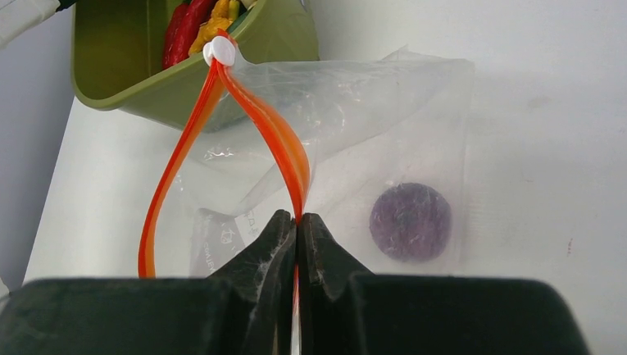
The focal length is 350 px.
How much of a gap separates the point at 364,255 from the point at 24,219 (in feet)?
2.13

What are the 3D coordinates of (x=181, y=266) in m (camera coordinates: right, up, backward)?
(-0.181, -0.123, -0.479)

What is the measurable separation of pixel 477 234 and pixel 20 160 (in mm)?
751

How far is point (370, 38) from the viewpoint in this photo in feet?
1.44

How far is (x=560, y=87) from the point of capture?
34.7 centimetres

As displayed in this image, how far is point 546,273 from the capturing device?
12.64 inches

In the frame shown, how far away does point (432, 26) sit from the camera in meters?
0.41

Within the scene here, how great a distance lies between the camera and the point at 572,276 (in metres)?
0.31

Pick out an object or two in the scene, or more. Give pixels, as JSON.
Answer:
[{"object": "clear zip-top bag", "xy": [384, 120]}]

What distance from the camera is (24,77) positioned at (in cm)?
61.0

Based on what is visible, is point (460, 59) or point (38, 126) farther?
point (38, 126)

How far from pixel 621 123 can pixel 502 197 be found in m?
0.12

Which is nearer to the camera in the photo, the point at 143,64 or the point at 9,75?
the point at 143,64

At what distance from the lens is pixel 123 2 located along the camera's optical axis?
0.50 meters

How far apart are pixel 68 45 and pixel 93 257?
0.42 m

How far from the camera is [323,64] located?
42.9 centimetres

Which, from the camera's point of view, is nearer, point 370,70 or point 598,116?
point 598,116

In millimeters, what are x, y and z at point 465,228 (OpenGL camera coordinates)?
(151, -50, -354)
